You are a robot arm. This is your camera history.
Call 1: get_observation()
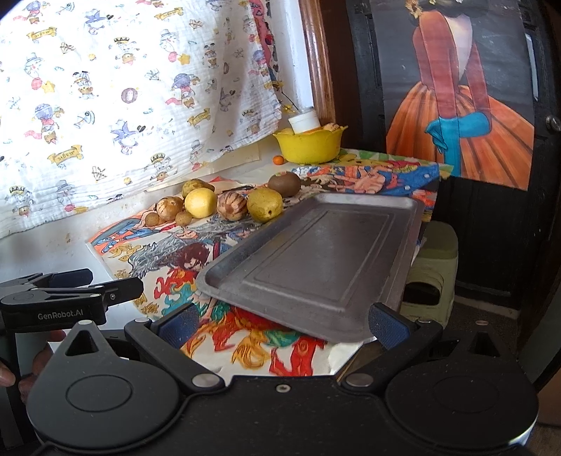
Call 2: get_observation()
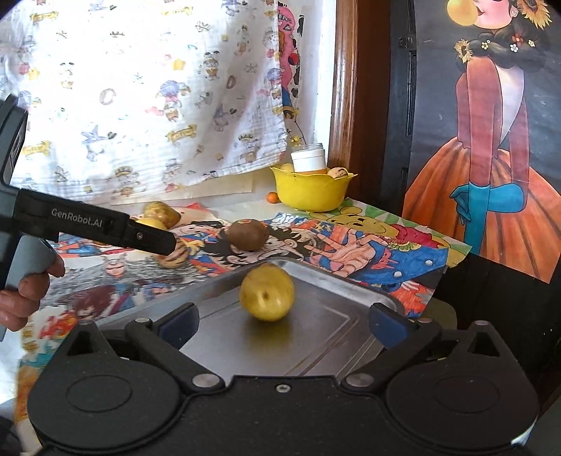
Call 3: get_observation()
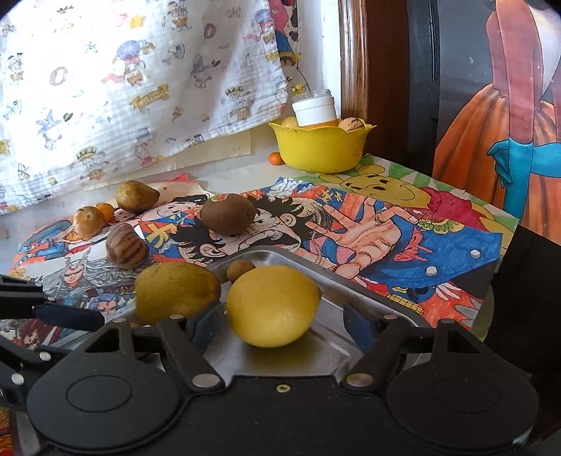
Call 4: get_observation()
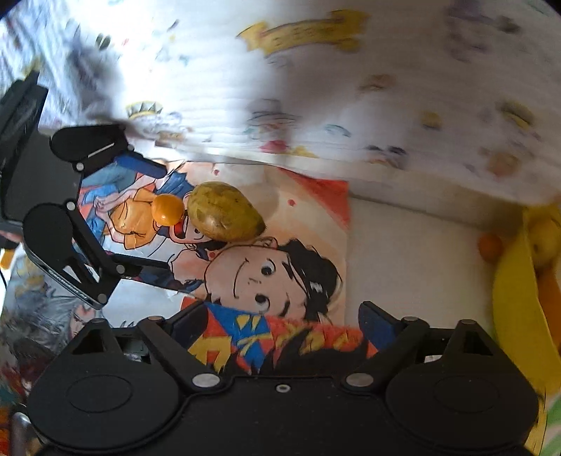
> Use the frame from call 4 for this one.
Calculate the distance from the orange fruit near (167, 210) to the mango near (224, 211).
6.8 cm
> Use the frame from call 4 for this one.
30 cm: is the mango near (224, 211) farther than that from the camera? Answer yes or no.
no
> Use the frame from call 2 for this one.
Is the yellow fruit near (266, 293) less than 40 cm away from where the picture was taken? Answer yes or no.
yes
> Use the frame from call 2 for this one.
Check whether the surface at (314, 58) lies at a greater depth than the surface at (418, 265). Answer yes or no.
yes
